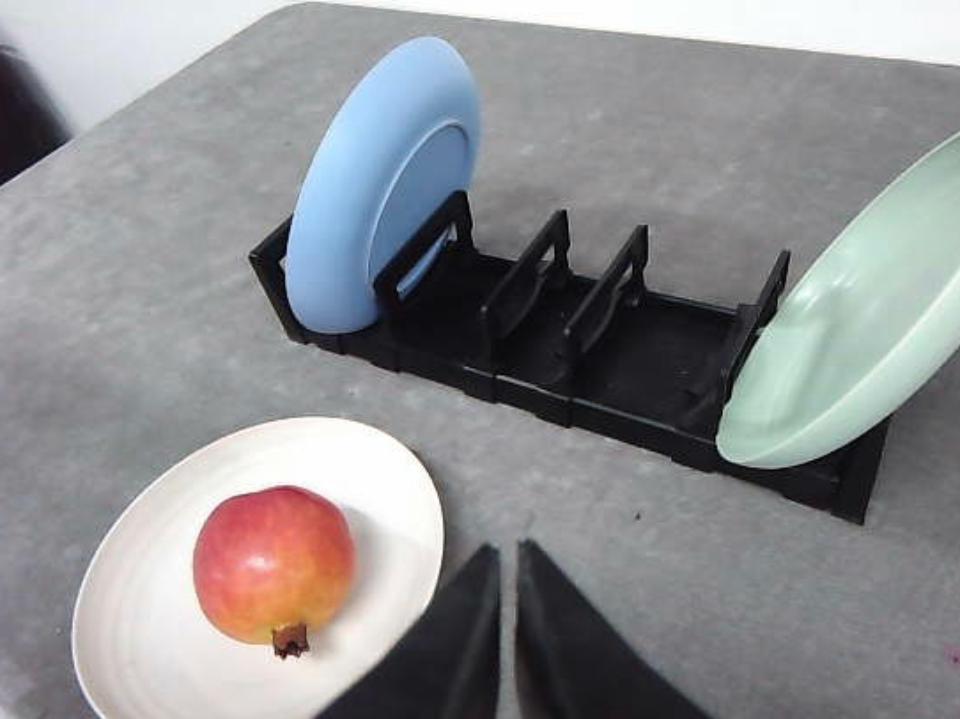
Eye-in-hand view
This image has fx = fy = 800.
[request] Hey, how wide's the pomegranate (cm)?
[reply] Around 7.9 cm.
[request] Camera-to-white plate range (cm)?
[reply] Around 42.2 cm.
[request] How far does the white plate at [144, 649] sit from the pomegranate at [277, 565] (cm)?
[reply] Around 10.4 cm.
